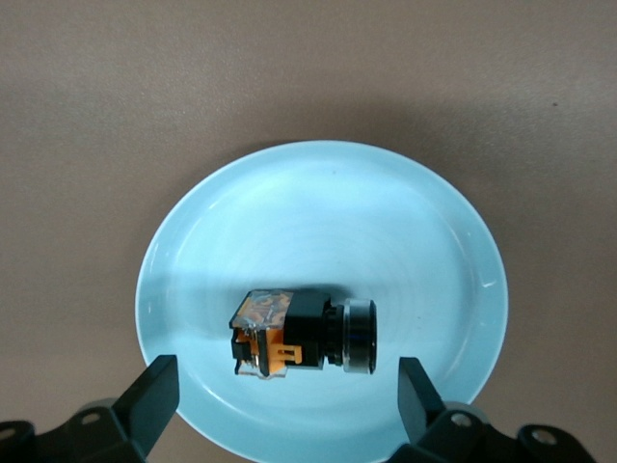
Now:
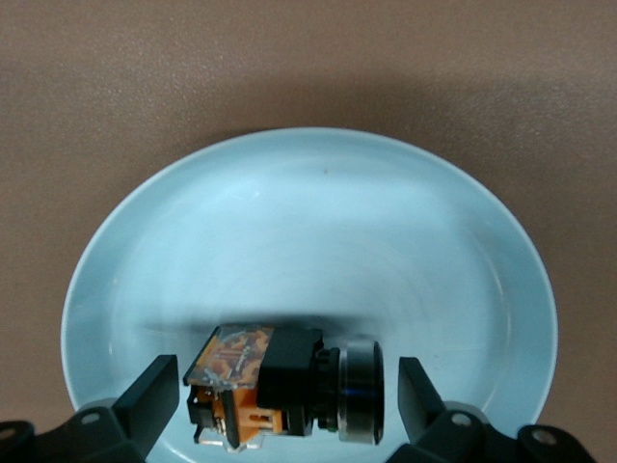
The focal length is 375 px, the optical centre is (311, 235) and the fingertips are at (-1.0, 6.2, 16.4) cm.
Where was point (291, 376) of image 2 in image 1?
[308, 322]
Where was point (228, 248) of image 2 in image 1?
[260, 230]
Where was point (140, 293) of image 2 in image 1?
[192, 264]
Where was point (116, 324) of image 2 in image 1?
[173, 288]
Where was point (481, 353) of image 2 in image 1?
[453, 316]
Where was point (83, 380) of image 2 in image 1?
[148, 329]
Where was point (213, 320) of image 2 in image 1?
[246, 286]
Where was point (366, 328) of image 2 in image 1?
[364, 293]
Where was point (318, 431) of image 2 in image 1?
[328, 365]
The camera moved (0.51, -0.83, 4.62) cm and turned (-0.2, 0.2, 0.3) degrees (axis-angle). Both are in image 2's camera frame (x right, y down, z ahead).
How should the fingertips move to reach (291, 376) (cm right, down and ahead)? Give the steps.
In image 1: (308, 322)
Lens distortion: small
Corrected for the turn = (308, 322) rotated by (0.2, -0.2, -0.3) degrees = (307, 321)
Disparity in y = 321 − 376 = -55 px
Pixels from centre = 321 − 235 = 86 px
Depth = (focal length × move down − pixels from centre × move ahead) ÷ disparity = (375 × (-0.83) − 86 × 4.62) ÷ (-55) = (-311.25 − 397.32) ÷ (-55) = -708.57 ÷ (-55) = 12.9 cm
Right of the camera = (x − centre x) × depth ÷ focal length = (291 − 311) × 12.9 ÷ 375 = -0.7 cm
Down from the camera = (y − centre y) × depth ÷ focal length = (376 − 235) × 12.9 ÷ 375 = 4.9 cm
From the fingertips = (right, down, depth) − fingertips = (-0.7, 4.9, 12.9) − (-1.0, 6.2, 16.4) = (0.3, -1.3, -3.5) cm
Is that point where the fingertips would close? maybe
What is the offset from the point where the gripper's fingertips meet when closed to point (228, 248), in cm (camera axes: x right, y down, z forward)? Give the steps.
In image 1: (260, 230)
Lens distortion: small
Corrected for the turn = (260, 230) rotated by (0.2, -0.2, -0.3) degrees = (259, 229)
Disparity in x = 259 − 228 = 31 px
Pixels from centre = 259 − 311 = -52 px
Depth = (focal length × move right − pixels from centre × move ahead) ÷ disparity = (375 × 0.51 − (-52) × 4.62) ÷ 31 = (191.25 − (-240.24)) ÷ 31 = 431.49 ÷ 31 = 13.9 cm
Right of the camera = (x − centre x) × depth ÷ focal length = (228 − 311) × 13.9 ÷ 375 = -3.1 cm
Down from the camera = (y − centre y) × depth ÷ focal length = (248 − 235) × 13.9 ÷ 375 = 0.5 cm
From the fingertips = (right, down, depth) − fingertips = (-3.1, 0.5, 13.9) − (-1.0, 6.2, 16.4) = (-2.1, -5.7, -2.5) cm
Is that point where the fingertips would close? no
